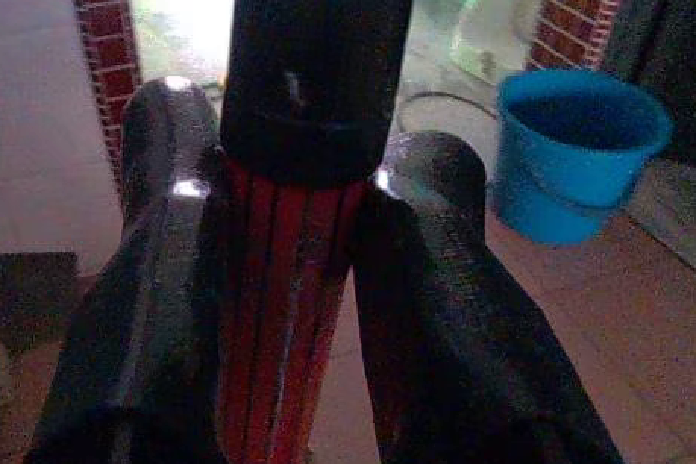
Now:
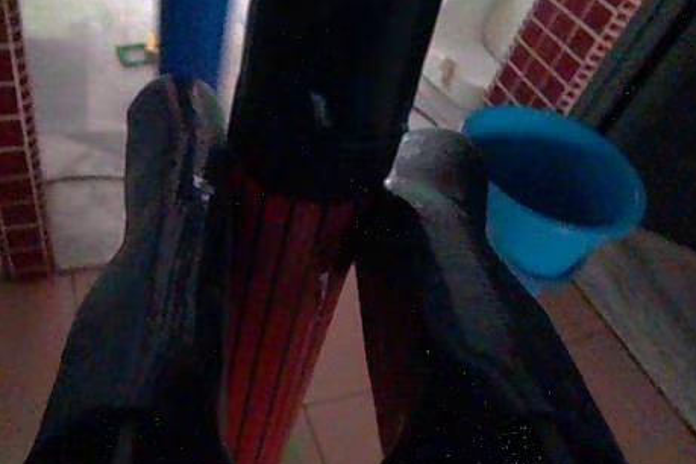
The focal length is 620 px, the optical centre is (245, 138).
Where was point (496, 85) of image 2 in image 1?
[529, 62]
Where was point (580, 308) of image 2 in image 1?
[639, 238]
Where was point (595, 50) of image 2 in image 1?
[603, 10]
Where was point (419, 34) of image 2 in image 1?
on the gripper
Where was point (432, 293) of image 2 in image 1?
on the gripper
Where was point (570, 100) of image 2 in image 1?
[594, 58]
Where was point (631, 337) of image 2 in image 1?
[692, 255]
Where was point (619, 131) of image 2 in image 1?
[646, 79]
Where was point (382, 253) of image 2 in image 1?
on the gripper
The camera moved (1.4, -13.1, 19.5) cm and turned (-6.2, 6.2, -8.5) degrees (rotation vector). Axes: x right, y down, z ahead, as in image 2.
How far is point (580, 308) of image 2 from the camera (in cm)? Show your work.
Match in image 1: (639, 238)
Lens distortion: small
Without the rotation = (639, 238) rotated by (6.2, -6.2, 8.5) degrees = (533, 215)
Shift in y = 215 - 308 = -93 px
Pixels from centre = 215 - 138 = 77 px
Depth = (focal length * move down - pixels from centre * move ahead) / shift = (620 * (-13.1) - 77 * 19.5) / (-93) = (-8122 - 1501.5) / (-93) = -9623.5 / (-93) = 103.5 cm
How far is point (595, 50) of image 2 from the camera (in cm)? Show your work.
Match in image 1: (603, 10)
Lens distortion: small
Without the rotation = (603, 10) rotated by (6.2, -6.2, 8.5) degrees = (545, -4)
Shift in y = -4 - 50 = -54 px
Pixels from centre = -4 - 138 = -142 px
Depth = (focal length * move down - pixels from centre * move ahead) / shift = (620 * (-13.1) - (-142) * 19.5) / (-54) = (-8122 - (-2769)) / (-54) = -5353 / (-54) = 99.1 cm
